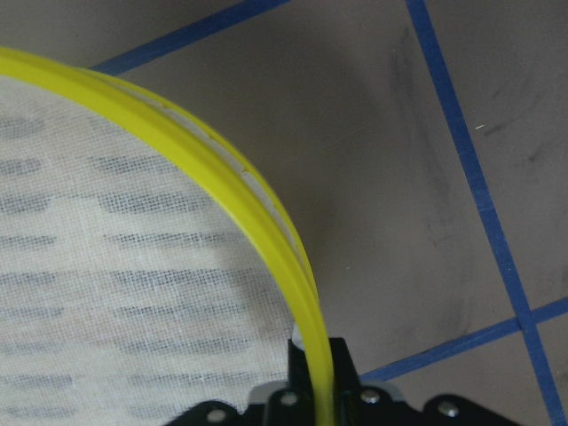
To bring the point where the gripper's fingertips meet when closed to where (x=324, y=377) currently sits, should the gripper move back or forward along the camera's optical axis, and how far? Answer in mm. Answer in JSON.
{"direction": "back", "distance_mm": 33}

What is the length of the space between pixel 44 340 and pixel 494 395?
10.24 inches

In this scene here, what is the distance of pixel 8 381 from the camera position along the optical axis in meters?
0.164

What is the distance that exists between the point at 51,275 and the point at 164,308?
45mm

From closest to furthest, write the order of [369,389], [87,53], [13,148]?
[369,389]
[13,148]
[87,53]

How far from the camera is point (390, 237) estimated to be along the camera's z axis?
0.251 metres

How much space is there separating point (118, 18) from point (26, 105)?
0.410 ft

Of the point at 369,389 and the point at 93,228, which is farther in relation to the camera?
the point at 93,228

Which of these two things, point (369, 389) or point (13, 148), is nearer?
point (369, 389)

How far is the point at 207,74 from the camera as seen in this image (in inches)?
9.43

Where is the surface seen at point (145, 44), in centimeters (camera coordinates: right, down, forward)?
(-8.3, -9.6, 23.7)

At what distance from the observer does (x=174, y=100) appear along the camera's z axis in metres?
0.242

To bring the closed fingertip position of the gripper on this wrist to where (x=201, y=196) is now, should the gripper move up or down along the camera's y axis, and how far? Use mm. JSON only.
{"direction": "up", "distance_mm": 65}

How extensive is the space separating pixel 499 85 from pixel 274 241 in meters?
0.193

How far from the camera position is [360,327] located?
258mm

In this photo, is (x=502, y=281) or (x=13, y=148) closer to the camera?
(x=13, y=148)

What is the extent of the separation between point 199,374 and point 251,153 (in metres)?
0.131

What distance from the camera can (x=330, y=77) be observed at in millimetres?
239

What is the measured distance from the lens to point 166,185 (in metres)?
0.147

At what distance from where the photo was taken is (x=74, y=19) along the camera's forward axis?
23.6cm

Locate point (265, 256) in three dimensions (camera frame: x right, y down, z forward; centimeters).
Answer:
(-0.7, 1.4, 11.9)

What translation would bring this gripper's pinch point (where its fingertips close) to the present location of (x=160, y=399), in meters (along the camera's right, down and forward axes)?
(-0.062, 0.016, 0.004)

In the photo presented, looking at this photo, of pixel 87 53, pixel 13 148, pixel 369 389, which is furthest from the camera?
pixel 87 53

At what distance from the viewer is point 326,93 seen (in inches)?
9.47

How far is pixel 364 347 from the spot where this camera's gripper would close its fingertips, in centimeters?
11.0

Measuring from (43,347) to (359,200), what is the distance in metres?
0.176

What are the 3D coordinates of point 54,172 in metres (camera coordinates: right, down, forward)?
(-0.085, -0.014, 0.147)
